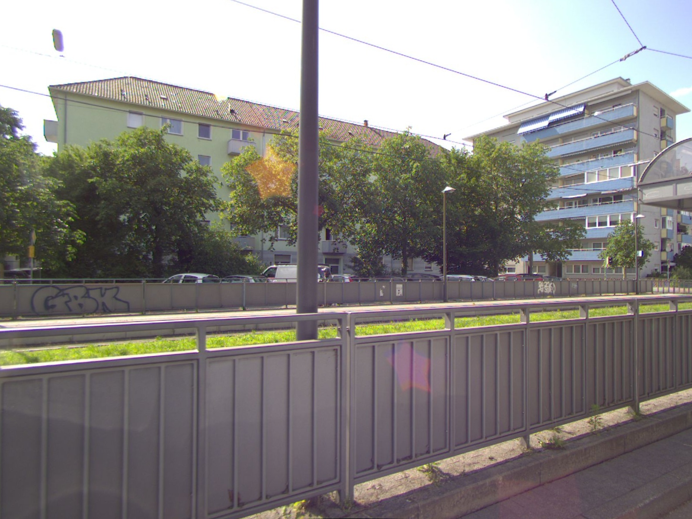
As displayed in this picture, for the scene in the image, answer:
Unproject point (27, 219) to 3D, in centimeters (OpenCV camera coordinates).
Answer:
(-1254, -152, 1714)

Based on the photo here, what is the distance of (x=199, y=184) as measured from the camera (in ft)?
76.3

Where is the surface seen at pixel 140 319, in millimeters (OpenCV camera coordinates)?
(-4688, 1326, 9860)

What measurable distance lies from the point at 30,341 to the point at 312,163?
29.9 feet

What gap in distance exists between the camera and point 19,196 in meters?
17.1

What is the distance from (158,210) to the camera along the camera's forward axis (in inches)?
969

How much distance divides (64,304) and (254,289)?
198 inches

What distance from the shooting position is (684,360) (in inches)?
160

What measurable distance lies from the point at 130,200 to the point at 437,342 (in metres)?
18.2

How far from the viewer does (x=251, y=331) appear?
10085 millimetres

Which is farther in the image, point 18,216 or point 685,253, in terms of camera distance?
point 685,253

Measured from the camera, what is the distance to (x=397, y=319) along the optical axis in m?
12.1

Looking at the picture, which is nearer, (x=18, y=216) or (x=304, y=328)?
(x=304, y=328)

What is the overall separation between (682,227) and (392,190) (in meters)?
58.1

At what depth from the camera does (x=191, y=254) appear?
26.1 m

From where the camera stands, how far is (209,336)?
9.19 meters

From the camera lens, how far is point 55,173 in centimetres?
2225

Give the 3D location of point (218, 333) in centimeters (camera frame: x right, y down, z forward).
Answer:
(-280, 156, 942)

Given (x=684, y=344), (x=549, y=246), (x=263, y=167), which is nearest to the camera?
(x=684, y=344)

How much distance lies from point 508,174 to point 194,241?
24.3 m

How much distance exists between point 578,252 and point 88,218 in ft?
174

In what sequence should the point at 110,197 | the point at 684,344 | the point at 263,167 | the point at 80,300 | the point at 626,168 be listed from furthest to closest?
the point at 626,168, the point at 263,167, the point at 110,197, the point at 80,300, the point at 684,344

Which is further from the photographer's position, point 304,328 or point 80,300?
point 80,300
